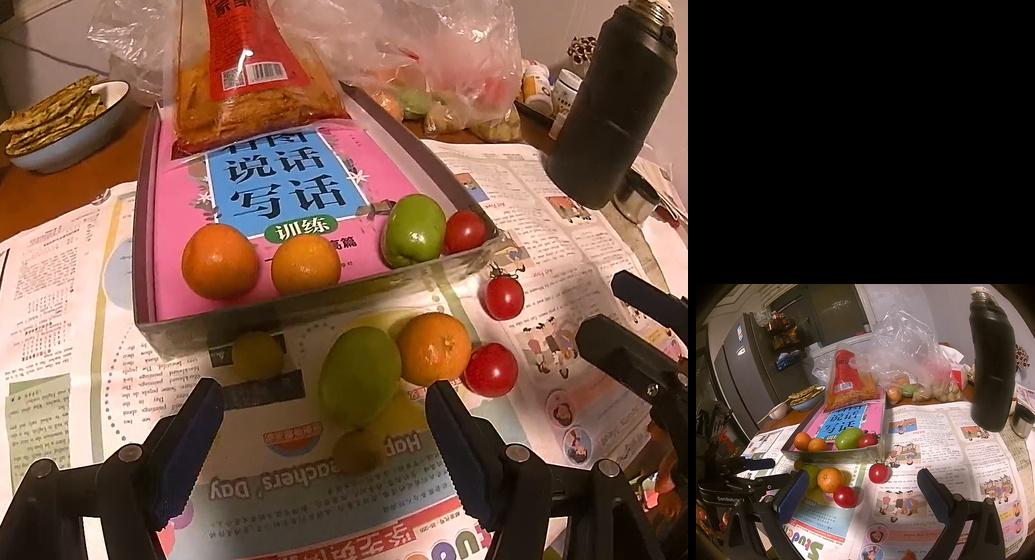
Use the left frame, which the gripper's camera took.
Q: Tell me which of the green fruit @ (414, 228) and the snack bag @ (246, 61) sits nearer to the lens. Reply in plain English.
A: Looking at the green fruit @ (414, 228) and the snack bag @ (246, 61), the camera sits closer to the green fruit.
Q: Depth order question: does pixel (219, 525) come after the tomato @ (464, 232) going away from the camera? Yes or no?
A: no
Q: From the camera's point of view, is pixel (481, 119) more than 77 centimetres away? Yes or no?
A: no
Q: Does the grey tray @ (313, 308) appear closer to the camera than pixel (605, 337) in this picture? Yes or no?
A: no
